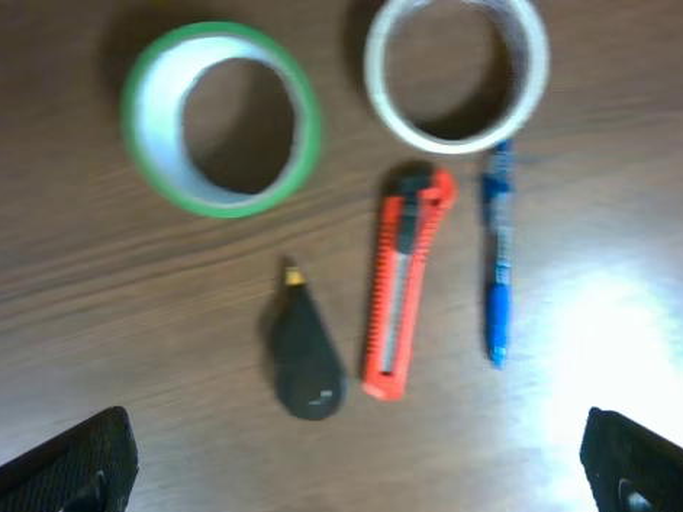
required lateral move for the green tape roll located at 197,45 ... left
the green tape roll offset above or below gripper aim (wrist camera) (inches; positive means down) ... -2.8
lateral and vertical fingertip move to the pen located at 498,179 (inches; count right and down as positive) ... [3.1, 0.0]
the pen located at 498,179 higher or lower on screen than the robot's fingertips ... higher
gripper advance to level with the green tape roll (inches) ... 6.8
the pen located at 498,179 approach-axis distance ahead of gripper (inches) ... 7.8
